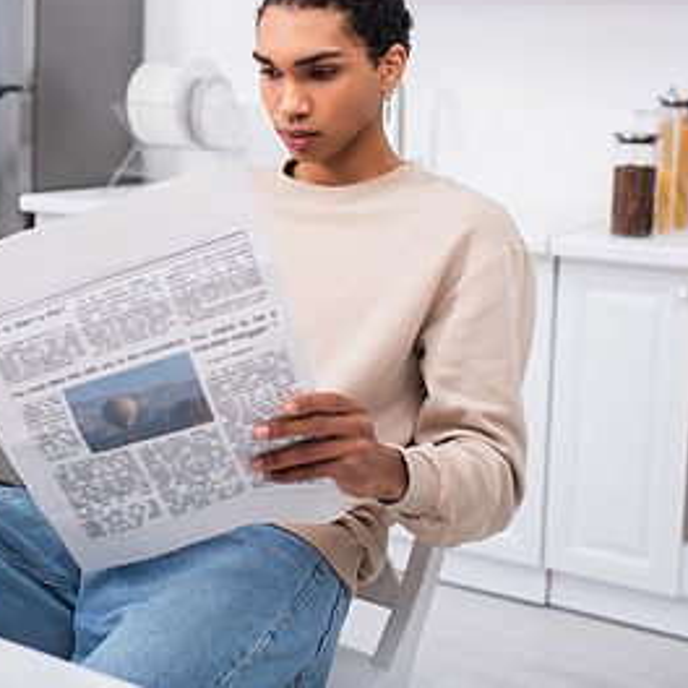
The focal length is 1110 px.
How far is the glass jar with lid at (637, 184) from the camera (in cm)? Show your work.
Edge pixels: (636, 132), (631, 236)
True size ~ 21.3 cm
Size in the image = sqrt((636 - 631)**2 + (236 - 132)**2) = 104 px
Depth = focal length * true size / size in the image = 1110 * 21.3 / 104 = 227.3 cm
